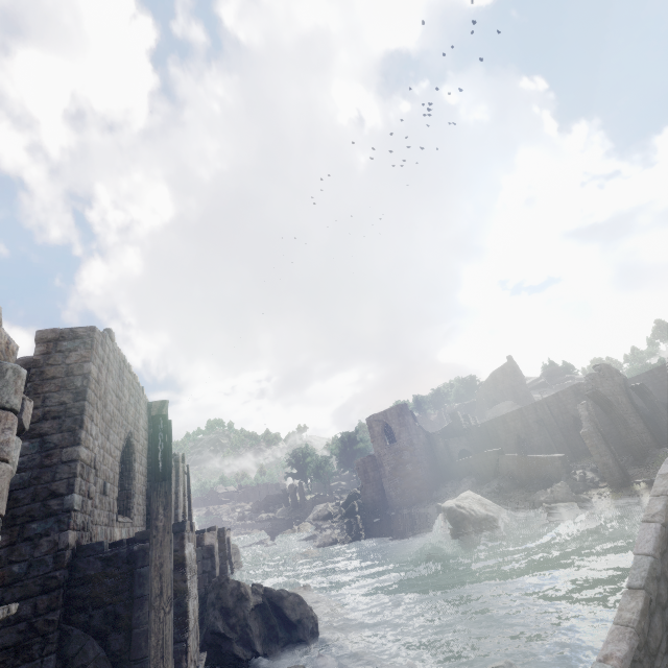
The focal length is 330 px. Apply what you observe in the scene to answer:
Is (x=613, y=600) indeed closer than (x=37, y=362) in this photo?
No

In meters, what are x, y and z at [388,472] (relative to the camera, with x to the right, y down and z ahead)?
(6.88, 17.36, 41.94)

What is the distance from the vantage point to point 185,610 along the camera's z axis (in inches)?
281

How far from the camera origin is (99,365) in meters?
9.48

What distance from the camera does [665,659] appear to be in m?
4.91

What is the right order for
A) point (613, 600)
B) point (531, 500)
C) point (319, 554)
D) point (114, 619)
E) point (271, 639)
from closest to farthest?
point (114, 619) < point (271, 639) < point (613, 600) < point (531, 500) < point (319, 554)

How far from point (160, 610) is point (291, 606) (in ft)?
28.8

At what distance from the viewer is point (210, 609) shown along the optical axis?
1077 cm

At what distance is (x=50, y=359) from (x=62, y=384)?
2.63 ft

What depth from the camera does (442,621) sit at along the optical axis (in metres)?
13.4

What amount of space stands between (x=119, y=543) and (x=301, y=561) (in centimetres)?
2784

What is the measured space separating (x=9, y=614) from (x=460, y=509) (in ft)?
79.1

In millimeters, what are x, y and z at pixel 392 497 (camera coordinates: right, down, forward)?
(7223, 20006, 40906)

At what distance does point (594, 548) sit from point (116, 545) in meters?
21.9

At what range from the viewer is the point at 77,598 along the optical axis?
6.89 metres

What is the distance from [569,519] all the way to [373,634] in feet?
53.9

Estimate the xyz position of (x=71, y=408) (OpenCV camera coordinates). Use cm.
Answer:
(-647, 184, 823)

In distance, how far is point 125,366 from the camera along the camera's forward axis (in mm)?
13773

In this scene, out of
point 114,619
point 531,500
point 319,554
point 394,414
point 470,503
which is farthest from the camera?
point 394,414

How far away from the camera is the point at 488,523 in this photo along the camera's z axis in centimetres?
2220

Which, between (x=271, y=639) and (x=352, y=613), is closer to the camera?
(x=271, y=639)

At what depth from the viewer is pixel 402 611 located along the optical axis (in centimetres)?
1398

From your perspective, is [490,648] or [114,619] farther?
[490,648]
